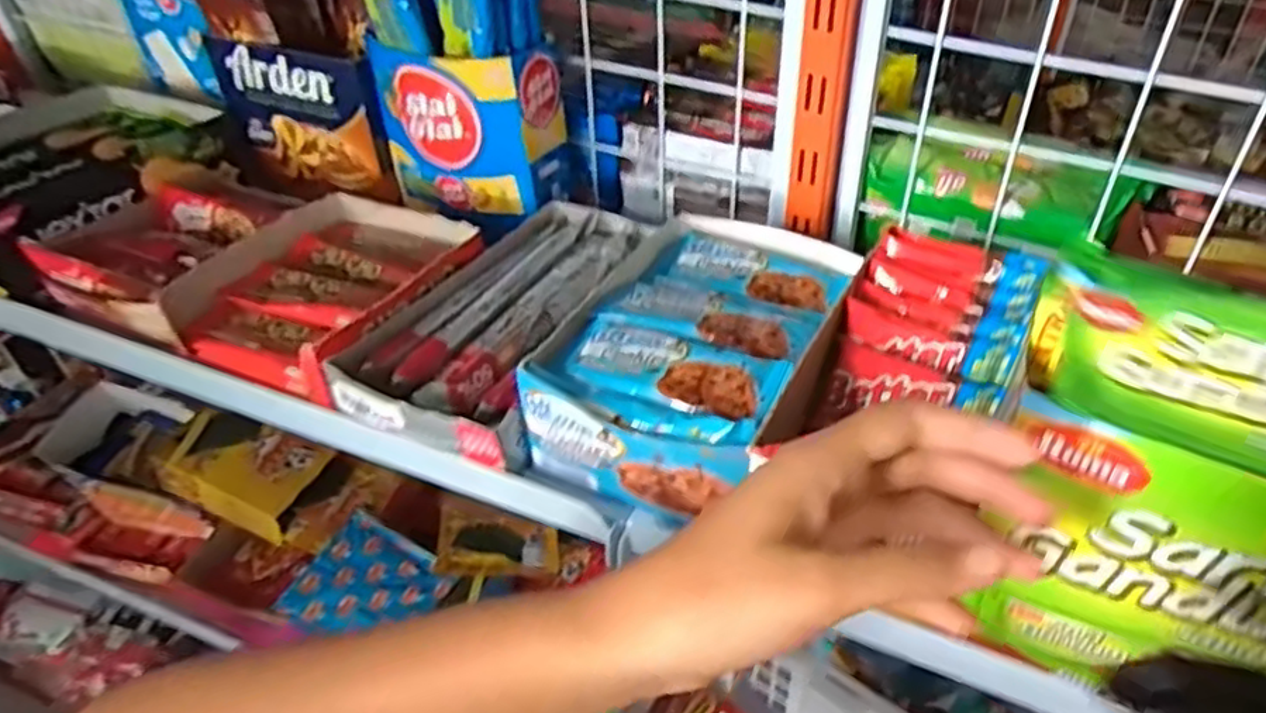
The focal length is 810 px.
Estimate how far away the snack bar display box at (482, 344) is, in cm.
52.1
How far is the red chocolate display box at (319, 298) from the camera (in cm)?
53.4
